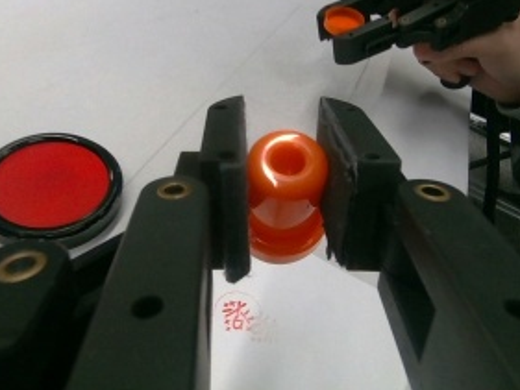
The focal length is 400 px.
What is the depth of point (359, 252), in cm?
8.4
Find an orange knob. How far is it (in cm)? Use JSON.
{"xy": [287, 159], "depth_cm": 9.8}
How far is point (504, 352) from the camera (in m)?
0.043
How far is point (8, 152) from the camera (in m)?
0.204
